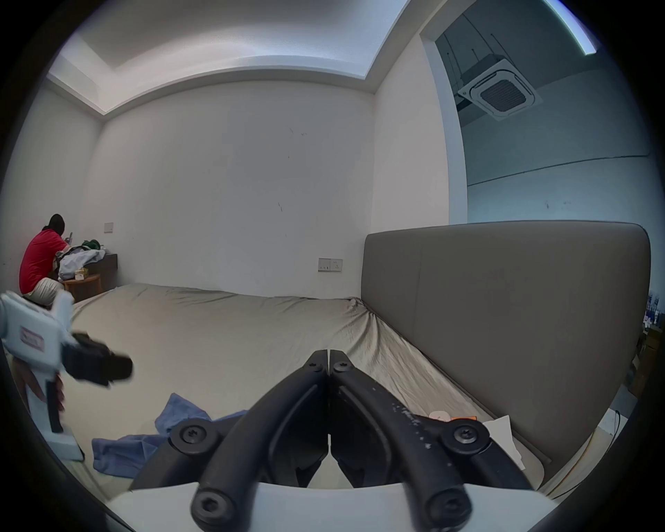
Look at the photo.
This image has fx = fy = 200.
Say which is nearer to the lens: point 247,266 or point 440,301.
point 440,301
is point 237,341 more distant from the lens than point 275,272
no
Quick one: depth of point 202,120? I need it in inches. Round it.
44
